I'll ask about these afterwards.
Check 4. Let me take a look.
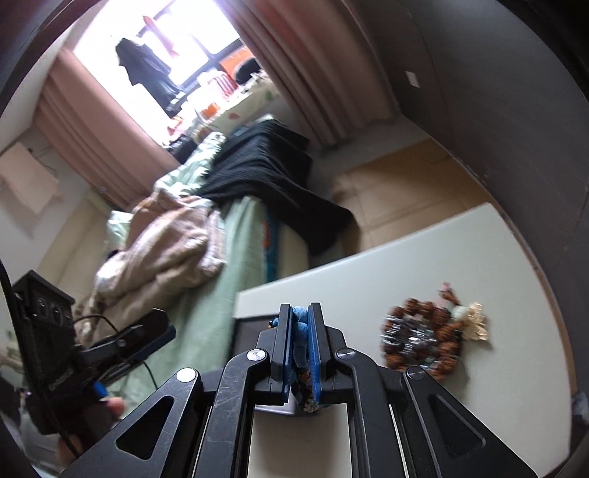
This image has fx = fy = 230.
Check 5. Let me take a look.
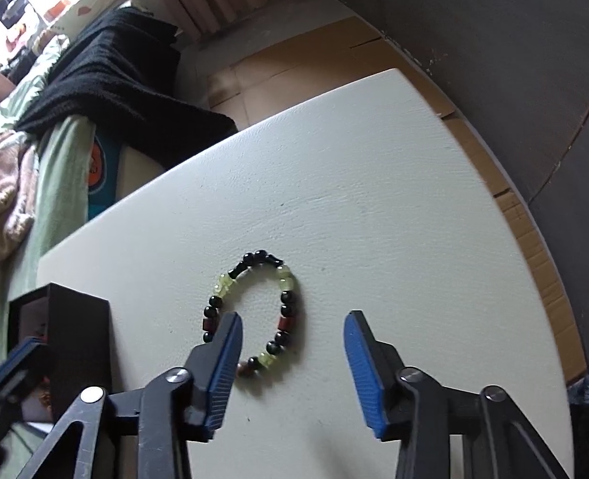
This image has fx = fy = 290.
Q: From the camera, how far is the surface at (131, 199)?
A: 228 mm
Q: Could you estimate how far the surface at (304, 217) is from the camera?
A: 168 mm
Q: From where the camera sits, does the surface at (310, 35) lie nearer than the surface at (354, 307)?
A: no
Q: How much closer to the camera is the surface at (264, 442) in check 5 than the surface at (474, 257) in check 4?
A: 78 mm
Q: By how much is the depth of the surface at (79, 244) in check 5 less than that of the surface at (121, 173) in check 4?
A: 1238 mm
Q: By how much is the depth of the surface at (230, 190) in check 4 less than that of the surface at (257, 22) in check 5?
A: 462 mm
